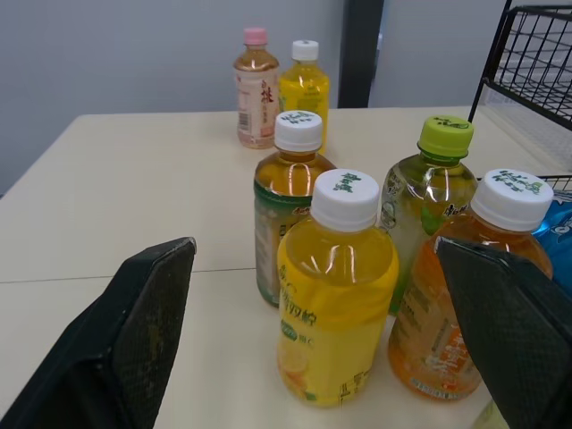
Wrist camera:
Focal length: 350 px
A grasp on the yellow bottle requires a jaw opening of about 55 millimetres.
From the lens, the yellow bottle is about 162 millimetres away.
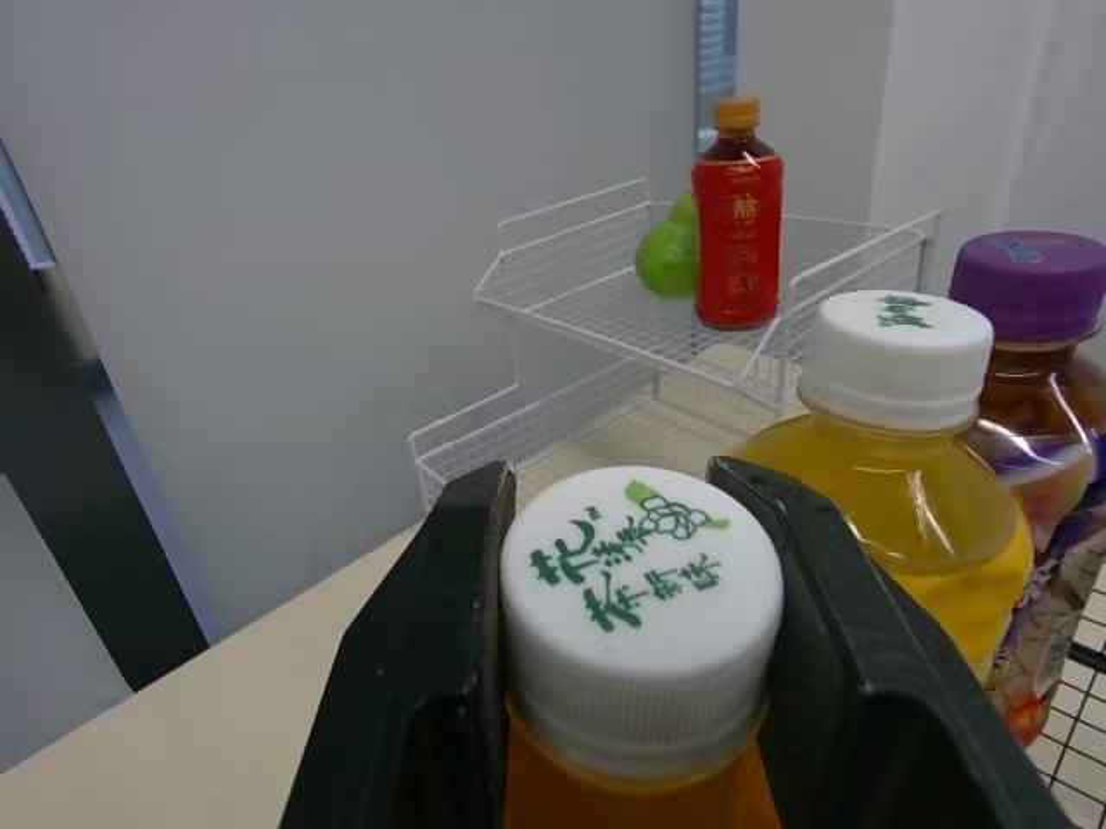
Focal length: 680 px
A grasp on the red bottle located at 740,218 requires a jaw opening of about 47 millimetres.
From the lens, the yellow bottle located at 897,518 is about 110 millimetres away.
